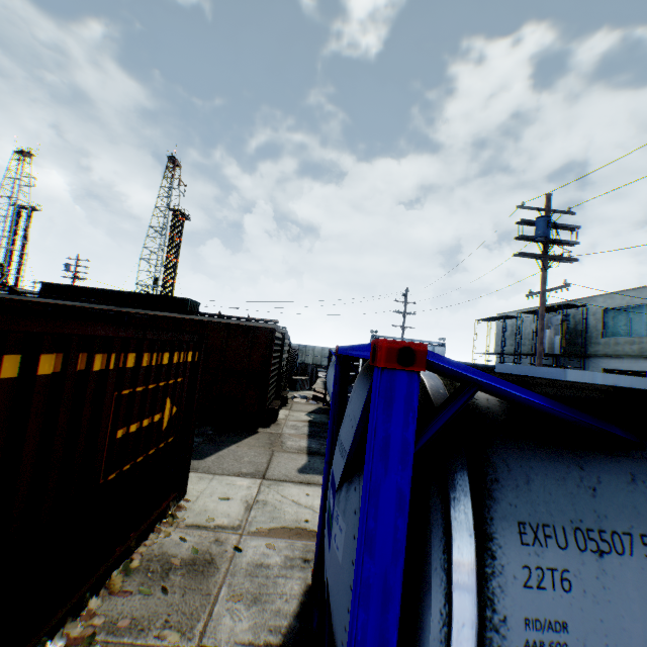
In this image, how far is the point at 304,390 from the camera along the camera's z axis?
22422 millimetres

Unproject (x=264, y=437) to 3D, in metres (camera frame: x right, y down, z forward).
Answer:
(-1.87, 3.60, 10.23)

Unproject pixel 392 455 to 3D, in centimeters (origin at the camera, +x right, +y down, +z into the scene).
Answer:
(32, 60, 147)

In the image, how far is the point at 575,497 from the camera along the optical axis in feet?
5.49

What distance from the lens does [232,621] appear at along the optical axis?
3414 mm

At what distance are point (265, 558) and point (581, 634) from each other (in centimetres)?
403

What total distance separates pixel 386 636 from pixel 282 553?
12.6 feet

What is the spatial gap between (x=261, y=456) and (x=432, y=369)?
7906 mm

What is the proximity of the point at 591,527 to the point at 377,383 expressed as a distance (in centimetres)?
132

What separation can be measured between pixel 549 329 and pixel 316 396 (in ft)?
74.8

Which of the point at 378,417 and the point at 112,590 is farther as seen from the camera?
the point at 112,590

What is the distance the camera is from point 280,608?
12.0 feet

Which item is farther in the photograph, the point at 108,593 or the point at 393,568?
the point at 108,593

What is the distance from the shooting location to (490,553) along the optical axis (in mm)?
1544

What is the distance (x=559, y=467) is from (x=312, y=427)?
437 inches

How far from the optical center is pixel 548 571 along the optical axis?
154 cm

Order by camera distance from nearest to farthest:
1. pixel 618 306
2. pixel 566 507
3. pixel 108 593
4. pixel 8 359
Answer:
1. pixel 566 507
2. pixel 8 359
3. pixel 108 593
4. pixel 618 306

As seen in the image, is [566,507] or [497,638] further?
[566,507]

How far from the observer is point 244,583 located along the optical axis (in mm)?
3961

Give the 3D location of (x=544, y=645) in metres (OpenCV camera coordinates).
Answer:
(1.00, 1.46, 1.46)

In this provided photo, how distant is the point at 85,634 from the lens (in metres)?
3.08

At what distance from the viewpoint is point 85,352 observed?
3023 millimetres

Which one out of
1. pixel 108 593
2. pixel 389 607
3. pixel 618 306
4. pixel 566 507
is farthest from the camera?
pixel 618 306
